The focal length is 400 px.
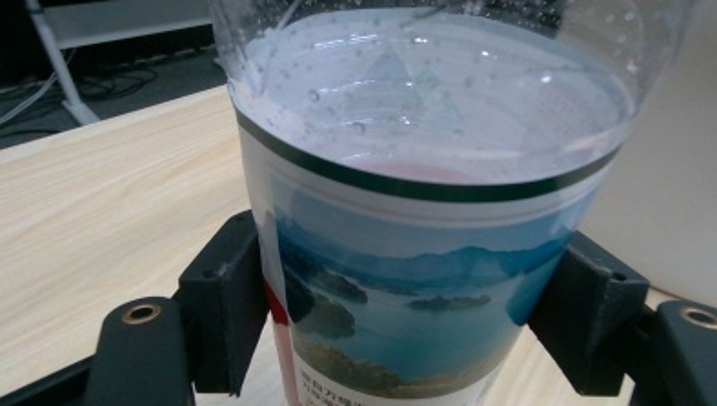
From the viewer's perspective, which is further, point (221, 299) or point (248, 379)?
point (248, 379)

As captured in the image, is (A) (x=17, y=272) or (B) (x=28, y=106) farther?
(B) (x=28, y=106)

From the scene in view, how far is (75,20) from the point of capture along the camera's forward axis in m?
1.536

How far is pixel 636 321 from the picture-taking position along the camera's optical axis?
0.228 feet

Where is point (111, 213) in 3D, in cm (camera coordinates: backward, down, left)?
(-25.9, 0.7, 16.3)

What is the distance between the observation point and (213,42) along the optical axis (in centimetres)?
231.3

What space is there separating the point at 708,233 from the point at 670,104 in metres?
0.076

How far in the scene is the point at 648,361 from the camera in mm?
65

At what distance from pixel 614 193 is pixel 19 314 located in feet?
1.084

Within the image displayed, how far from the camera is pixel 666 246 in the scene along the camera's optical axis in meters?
0.226

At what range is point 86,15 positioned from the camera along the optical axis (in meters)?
1.555

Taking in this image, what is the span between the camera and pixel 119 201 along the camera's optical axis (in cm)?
26.9

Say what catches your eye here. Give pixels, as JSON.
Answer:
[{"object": "bottle", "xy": [426, 253]}]

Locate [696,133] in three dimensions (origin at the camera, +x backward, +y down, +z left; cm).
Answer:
(-19.2, -3.4, -16.4)

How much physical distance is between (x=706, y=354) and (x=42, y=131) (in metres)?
1.949

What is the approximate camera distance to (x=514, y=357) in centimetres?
20.1

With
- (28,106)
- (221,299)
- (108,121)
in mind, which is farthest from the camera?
(28,106)
